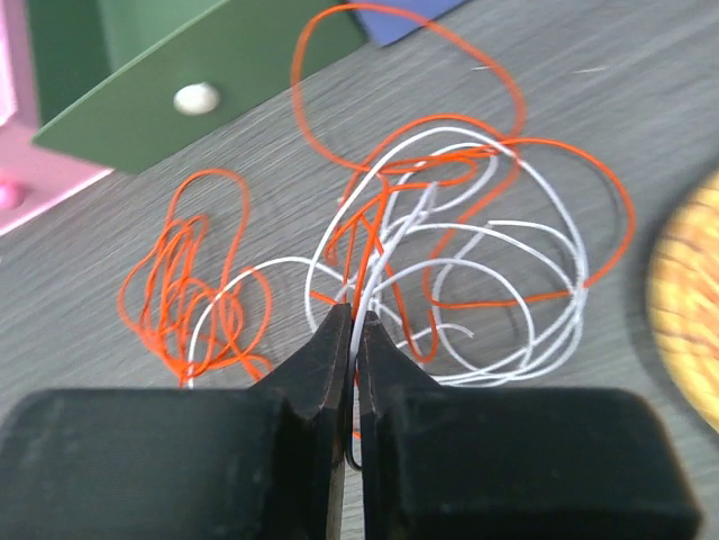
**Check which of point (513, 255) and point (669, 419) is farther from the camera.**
Point (513, 255)

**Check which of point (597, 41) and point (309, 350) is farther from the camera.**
Point (597, 41)

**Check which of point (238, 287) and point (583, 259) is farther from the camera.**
Point (238, 287)

